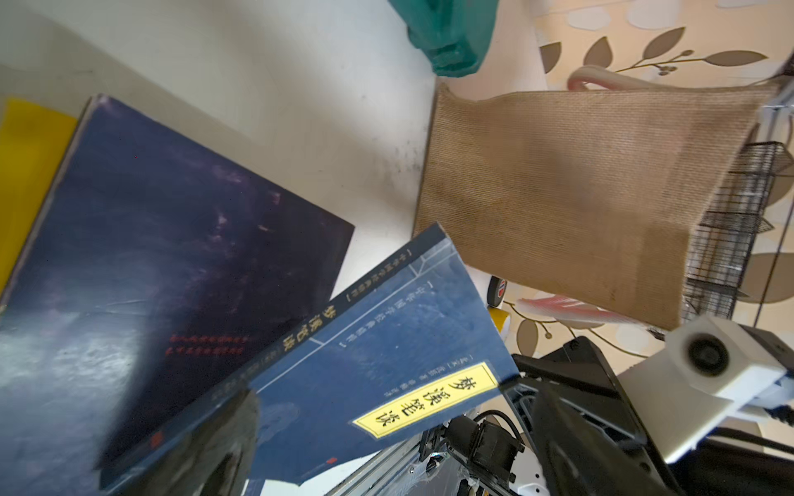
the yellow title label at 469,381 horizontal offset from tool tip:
right 4.6 centimeters
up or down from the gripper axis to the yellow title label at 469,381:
down
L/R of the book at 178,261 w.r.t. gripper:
left
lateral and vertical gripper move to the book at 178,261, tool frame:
left 10.2 centimeters and up 2.4 centimeters
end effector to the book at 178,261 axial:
5.1 centimeters
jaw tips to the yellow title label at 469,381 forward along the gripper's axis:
5.5 centimeters
